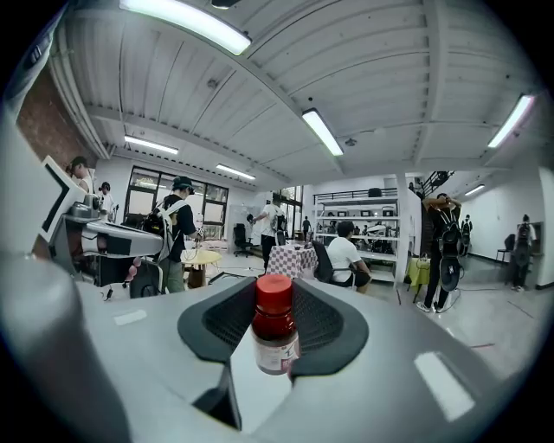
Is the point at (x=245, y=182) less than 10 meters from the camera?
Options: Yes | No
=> Yes
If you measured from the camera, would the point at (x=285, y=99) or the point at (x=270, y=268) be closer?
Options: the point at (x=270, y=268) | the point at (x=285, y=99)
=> the point at (x=285, y=99)
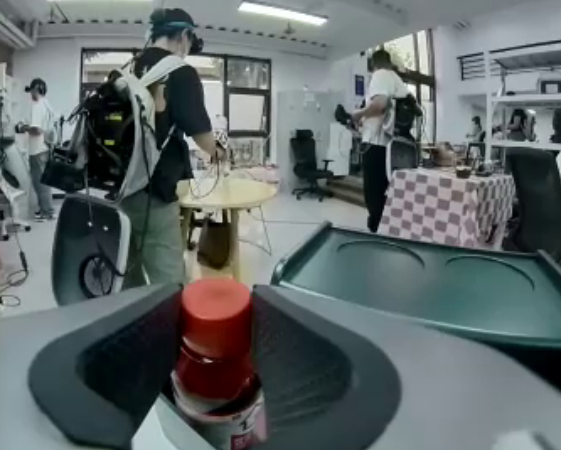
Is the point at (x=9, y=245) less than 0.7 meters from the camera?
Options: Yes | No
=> No
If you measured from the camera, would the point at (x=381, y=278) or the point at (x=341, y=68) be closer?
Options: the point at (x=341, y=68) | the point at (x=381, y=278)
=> the point at (x=381, y=278)
